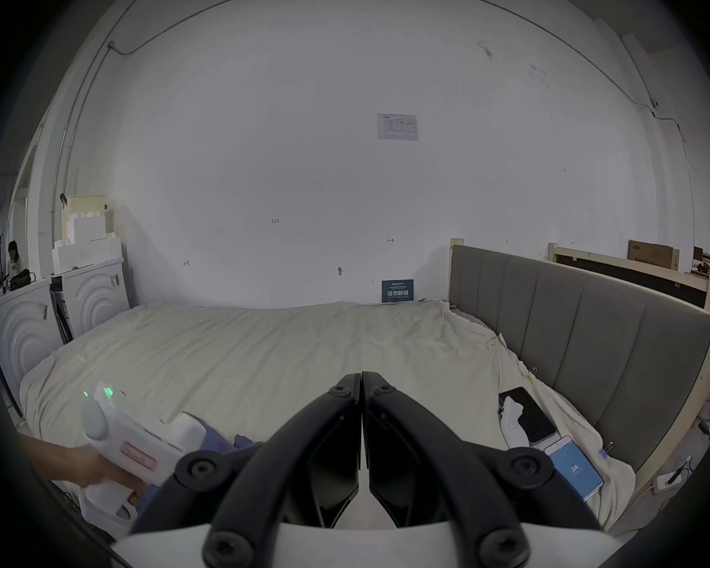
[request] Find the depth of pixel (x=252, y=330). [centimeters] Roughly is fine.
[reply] Approximately 88 cm.
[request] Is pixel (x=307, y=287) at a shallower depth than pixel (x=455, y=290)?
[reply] No.
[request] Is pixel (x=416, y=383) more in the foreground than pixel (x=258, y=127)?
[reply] Yes.
